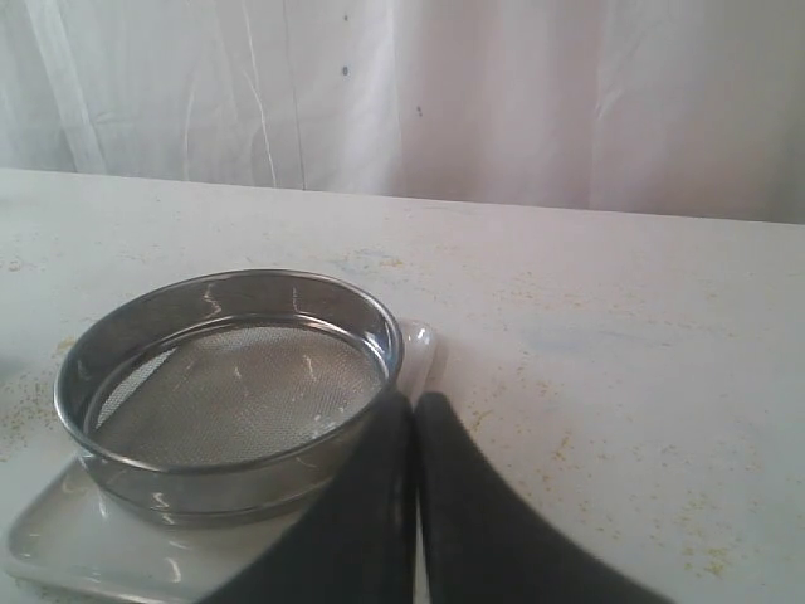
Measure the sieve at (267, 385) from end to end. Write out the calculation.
True size ≈ 18.7 cm
Endpoints: (77, 440), (401, 348)
Size in the image = √((401 - 77)² + (440 - 348)²) = 337 px
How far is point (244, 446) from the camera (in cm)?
38.3
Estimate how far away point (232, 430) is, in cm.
39.5
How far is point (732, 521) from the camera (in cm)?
32.8
